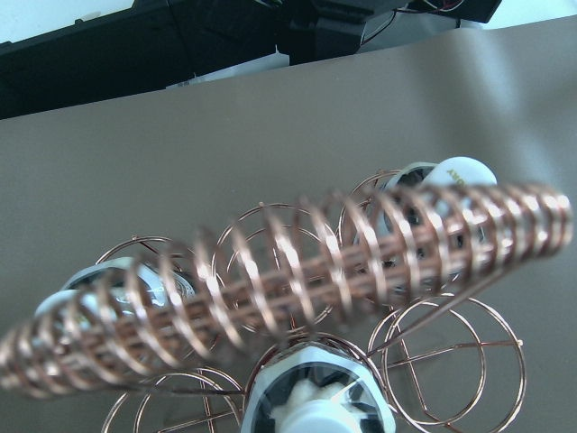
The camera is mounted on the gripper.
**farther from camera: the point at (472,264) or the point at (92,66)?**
the point at (92,66)

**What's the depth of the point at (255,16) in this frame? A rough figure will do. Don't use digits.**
nineteen inches

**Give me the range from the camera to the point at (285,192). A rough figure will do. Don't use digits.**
sixteen inches

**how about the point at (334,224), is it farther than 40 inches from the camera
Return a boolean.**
false

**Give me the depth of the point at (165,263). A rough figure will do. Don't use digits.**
five inches

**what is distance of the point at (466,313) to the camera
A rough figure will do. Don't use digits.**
fifteen inches

